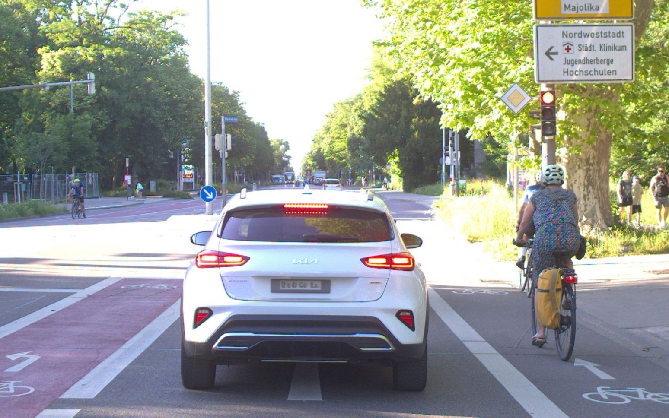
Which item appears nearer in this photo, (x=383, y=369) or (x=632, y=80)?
(x=383, y=369)

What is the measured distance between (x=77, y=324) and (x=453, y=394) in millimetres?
6116

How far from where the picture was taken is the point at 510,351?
14023mm

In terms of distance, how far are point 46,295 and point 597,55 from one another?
11540 millimetres

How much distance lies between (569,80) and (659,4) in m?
4.14

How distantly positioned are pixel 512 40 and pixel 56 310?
53.4 feet

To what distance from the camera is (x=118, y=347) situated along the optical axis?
13753 millimetres

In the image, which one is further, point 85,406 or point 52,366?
point 52,366

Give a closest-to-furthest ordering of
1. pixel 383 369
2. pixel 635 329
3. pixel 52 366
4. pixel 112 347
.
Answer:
pixel 383 369
pixel 52 366
pixel 112 347
pixel 635 329

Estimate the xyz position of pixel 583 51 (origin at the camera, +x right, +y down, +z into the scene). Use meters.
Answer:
(4.43, -2.79, 26.30)

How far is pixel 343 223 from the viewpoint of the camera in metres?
10.7

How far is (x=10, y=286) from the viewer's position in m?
21.3

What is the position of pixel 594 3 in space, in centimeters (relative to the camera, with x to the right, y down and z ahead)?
(461, -363, 2629)

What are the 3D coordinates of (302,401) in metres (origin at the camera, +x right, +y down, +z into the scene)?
(-0.23, 1.36, 10.53)

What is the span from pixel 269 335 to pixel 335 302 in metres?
0.51

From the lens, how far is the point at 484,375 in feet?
39.9

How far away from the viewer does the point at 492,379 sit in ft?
39.0

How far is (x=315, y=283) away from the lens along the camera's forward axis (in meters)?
10.3

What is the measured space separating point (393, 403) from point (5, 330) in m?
6.01

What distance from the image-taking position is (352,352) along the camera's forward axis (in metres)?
10.2

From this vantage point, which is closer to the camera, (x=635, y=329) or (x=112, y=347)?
(x=112, y=347)

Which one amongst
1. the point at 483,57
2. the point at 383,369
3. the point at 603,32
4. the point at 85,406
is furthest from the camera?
the point at 483,57

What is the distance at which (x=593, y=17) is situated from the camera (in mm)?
26295
